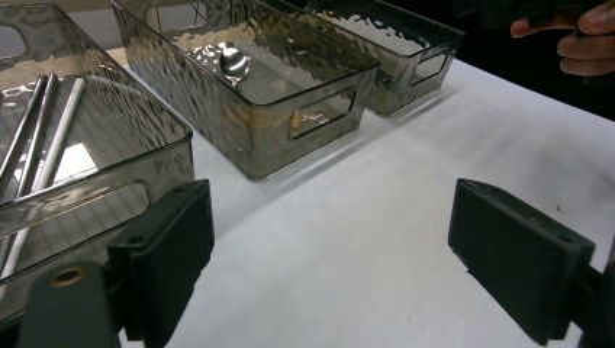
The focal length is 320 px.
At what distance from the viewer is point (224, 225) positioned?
0.771ft

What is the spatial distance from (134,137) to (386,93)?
0.870 ft

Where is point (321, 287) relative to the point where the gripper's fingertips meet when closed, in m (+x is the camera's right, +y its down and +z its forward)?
(0.000, 0.069, 0.097)

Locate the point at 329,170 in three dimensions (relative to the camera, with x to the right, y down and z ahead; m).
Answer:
(0.023, -0.003, 0.296)

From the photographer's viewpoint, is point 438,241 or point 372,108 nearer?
point 438,241

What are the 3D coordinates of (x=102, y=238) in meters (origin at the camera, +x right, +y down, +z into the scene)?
(-0.118, 0.038, 0.181)

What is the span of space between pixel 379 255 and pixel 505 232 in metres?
0.17

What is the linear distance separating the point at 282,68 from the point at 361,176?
19.8cm

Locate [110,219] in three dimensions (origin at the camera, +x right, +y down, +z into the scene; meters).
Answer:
(-0.139, 0.033, 0.222)

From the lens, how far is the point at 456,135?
14.59 inches

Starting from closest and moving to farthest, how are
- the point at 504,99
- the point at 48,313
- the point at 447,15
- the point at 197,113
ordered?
the point at 48,313 → the point at 197,113 → the point at 504,99 → the point at 447,15

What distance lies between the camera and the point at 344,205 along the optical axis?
0.872ft

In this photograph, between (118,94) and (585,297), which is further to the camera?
(118,94)

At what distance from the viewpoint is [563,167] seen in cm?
35.4

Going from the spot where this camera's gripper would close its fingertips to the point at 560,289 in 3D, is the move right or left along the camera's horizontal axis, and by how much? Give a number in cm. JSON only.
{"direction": "right", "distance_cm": 4.1}

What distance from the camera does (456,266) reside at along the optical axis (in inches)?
9.30

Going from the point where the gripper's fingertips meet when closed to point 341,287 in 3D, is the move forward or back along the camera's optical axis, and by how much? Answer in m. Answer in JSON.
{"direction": "forward", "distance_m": 0.099}

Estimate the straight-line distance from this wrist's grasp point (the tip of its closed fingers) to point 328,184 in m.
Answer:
0.17

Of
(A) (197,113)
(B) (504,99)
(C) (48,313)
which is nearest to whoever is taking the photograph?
(C) (48,313)

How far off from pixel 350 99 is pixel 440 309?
193mm

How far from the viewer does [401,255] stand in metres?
0.24

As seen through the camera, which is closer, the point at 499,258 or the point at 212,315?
the point at 499,258

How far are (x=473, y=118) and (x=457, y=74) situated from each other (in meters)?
0.13

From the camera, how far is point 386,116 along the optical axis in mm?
379

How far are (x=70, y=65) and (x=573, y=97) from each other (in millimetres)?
723

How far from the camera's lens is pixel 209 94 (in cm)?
25.6

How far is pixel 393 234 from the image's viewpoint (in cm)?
25.1
